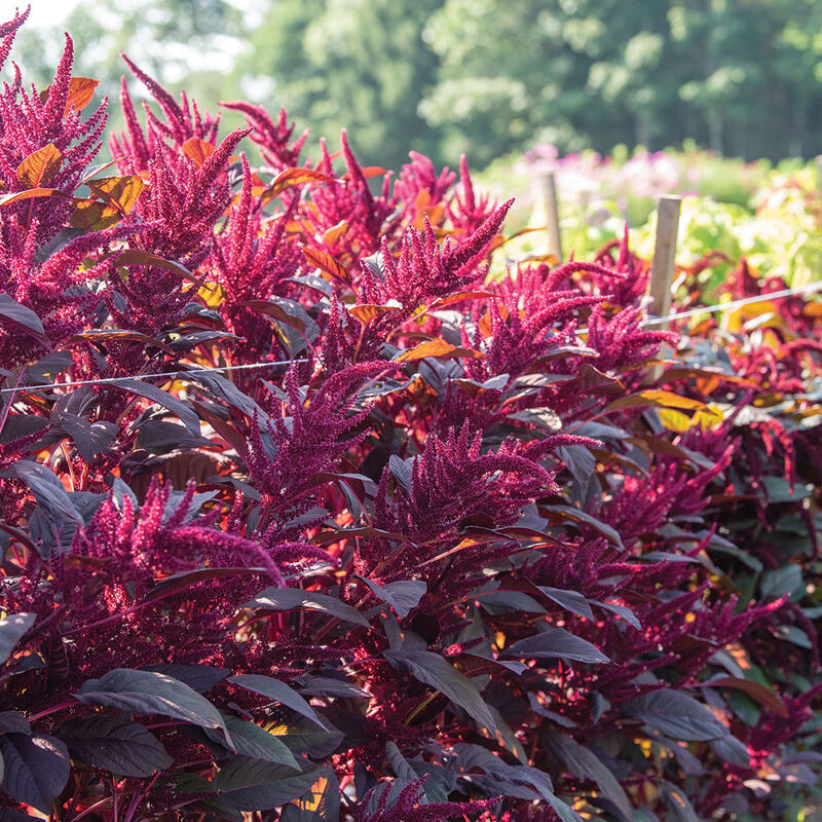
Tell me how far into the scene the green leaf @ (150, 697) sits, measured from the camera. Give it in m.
1.366 m
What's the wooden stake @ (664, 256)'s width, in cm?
4.7 cm
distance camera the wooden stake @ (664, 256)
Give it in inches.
119.7 in
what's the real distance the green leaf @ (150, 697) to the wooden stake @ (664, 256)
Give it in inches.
77.1 in
